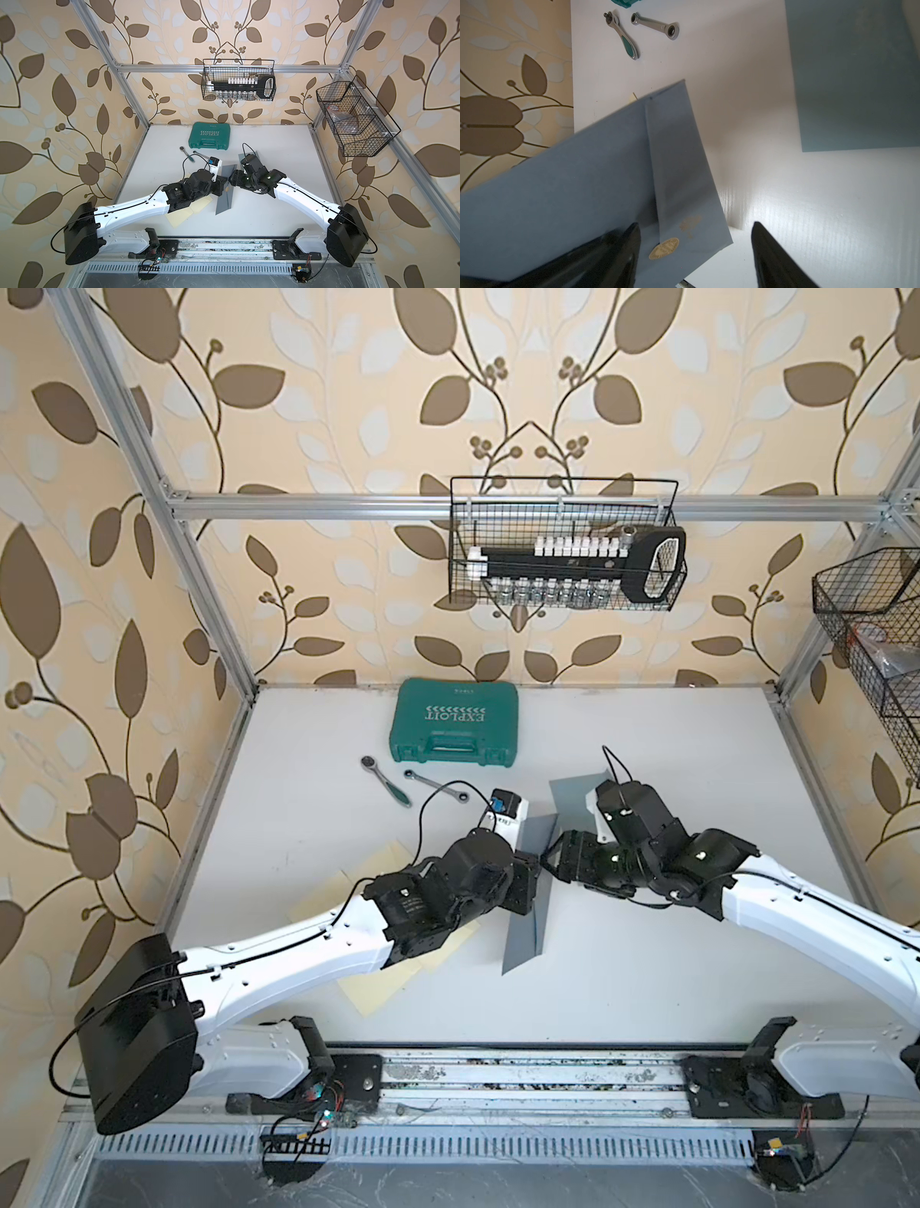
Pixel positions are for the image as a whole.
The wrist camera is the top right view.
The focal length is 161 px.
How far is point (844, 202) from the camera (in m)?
0.163
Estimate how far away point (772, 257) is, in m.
0.069
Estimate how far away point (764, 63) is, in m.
0.200
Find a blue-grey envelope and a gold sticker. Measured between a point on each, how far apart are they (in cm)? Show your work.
Blue-grey envelope: at (559, 187), depth ≈ 6.7 cm
Gold sticker: at (664, 248), depth ≈ 13.7 cm
Difference across the image ≈ 7.4 cm
Depth difference = 13.7 − 6.7 = 7.0 cm
Total distance = √(difference across the image² + depth difference²) = √(7.4² + 7.0²) = 10.2 cm
